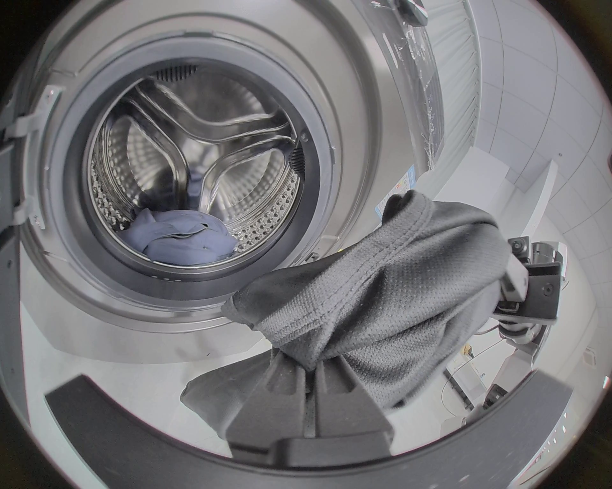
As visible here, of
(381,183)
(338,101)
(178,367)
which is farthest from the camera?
(178,367)

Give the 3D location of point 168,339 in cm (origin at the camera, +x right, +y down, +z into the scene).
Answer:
(-26.6, 18.6, 23.5)

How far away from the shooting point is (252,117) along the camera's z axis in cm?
32.2

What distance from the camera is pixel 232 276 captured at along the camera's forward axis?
0.282 metres

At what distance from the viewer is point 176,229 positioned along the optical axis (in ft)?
0.891

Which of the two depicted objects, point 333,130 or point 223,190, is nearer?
point 333,130

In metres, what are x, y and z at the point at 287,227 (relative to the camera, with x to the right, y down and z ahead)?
(-0.030, -0.029, 0.280)

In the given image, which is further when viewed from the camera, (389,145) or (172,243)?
(172,243)

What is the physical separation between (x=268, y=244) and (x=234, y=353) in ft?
1.282

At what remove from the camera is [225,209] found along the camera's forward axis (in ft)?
1.536

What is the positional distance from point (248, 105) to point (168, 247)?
0.349m

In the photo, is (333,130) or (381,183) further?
(381,183)

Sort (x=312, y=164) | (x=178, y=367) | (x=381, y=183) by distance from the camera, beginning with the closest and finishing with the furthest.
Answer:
1. (x=312, y=164)
2. (x=381, y=183)
3. (x=178, y=367)

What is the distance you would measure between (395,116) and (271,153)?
34.4 centimetres

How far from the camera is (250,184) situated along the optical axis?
45.9 cm

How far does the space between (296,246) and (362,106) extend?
0.667ft

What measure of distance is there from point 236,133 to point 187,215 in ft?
0.716

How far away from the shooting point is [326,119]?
0.142 meters

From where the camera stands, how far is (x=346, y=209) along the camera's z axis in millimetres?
254

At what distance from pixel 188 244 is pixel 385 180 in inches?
14.74

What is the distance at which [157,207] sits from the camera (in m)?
0.348

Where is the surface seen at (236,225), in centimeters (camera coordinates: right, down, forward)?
(-22.2, -6.0, 50.1)

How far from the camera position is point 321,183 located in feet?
0.611
